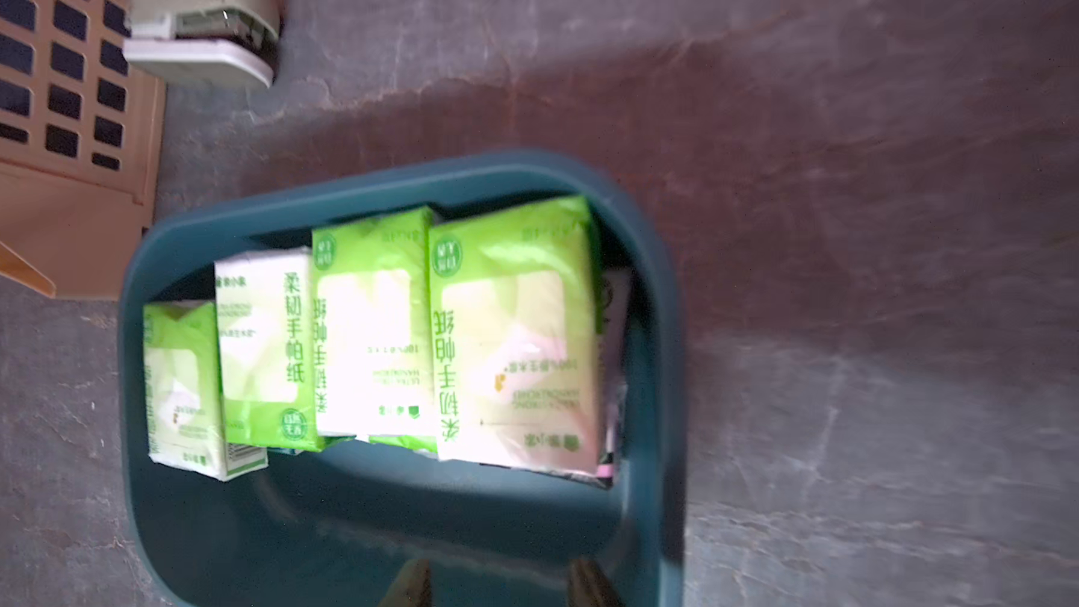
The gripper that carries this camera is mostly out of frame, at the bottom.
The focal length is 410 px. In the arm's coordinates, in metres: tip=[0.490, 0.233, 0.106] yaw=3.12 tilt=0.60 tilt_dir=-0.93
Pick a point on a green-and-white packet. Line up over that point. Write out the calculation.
Green-and-white packet: at (182, 357)
Going straight down, the gripper lands at: (574, 479)
Offset right in the image ≈ -0.159 m
Offset up in the image ≈ 0.049 m
Image right, in the arm's axes = (cos(yaw), sin(yaw)) = (cos(3.12), sin(3.12)) = (-1.000, 0.022)
Image up, in the arm's axes = (-sin(yaw), cos(yaw)) = (-0.022, -1.000)
Move = offset right × image right + offset up × image up = -0.159 × (-1.000, 0.022) + 0.049 × (-0.022, -1.000) = (0.158, -0.052) m
New position = tip + move = (0.490, 0.233) + (0.158, -0.052) = (0.648, 0.181) m
Distance to move = √(0.158² + (-0.052)²) = 0.166 m
Lined up already (within 0.02 m)? 0.166 ≥ 0.02, so no
